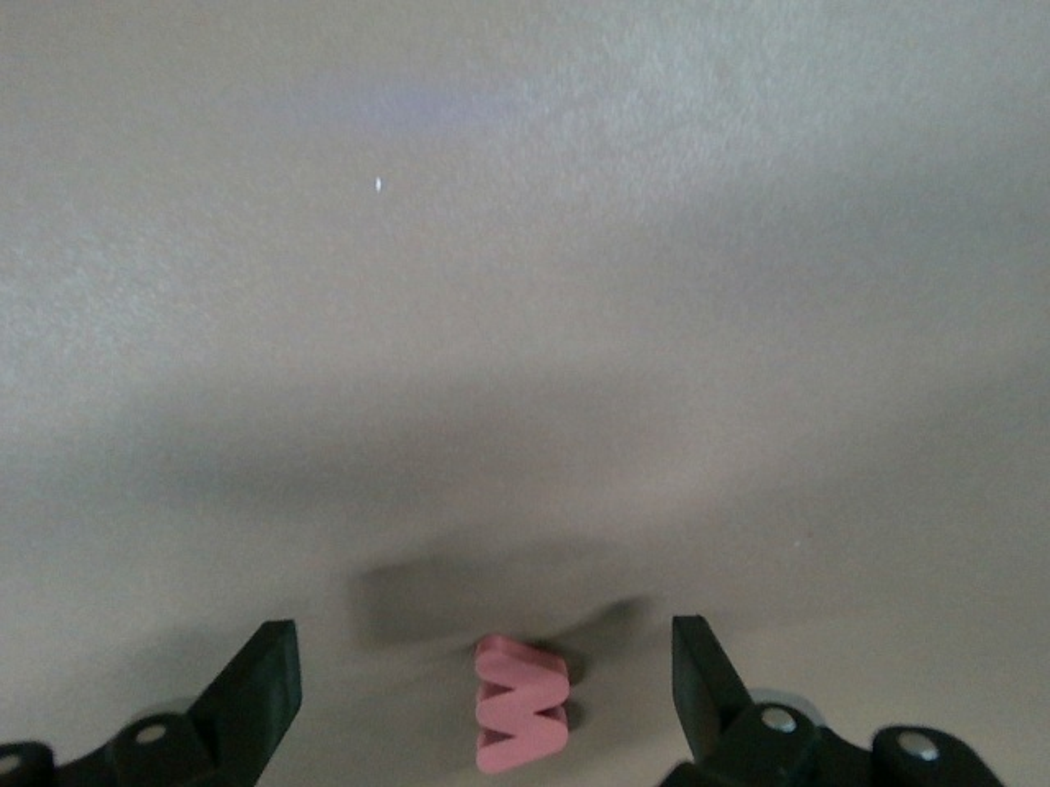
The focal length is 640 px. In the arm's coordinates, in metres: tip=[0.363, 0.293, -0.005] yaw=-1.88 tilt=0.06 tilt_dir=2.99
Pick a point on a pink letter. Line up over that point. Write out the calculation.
Pink letter: pixel (520, 702)
Going straight down, the gripper lands at: (486, 627)
Error right in the image: about 0.008 m
Error up in the image: about -0.017 m
Image right, in the arm's axes = (cos(yaw), sin(yaw)) = (cos(-1.88), sin(-1.88)) = (-0.304, -0.953)
Image up, in the arm's axes = (-sin(yaw), cos(yaw)) = (0.953, -0.304)
Move = error right * image right + error up * image up = 0.008 * (-0.304, -0.953) + (-0.017) * (0.953, -0.304) = (-0.019, -0.002) m
Goal = tip + move = (0.363, 0.293) + (-0.019, -0.002) = (0.344, 0.291) m
Distance to move = sqrt((-0.019)^2 + (-0.002)^2) = 0.019 m
Lined up before the move (within 0.02 m)? 0.019 < 0.02, so yes
